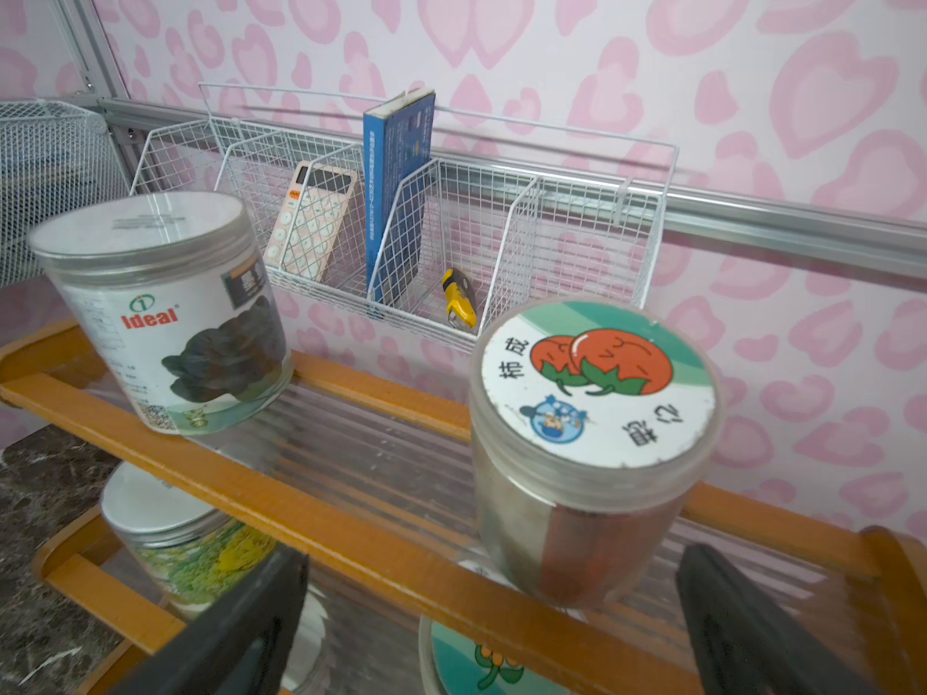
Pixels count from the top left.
The gripper's vertical error to the fruit-lid jar at (593,400), expressed in its own frame, is 0.02 meters up.
In the pointing direction, the distance still to close between the jaws and the fruit-lid jar at (593,400) is 0.04 meters.
To bring the tool in line with the fruit-lid jar at (593,400), nudge it right.
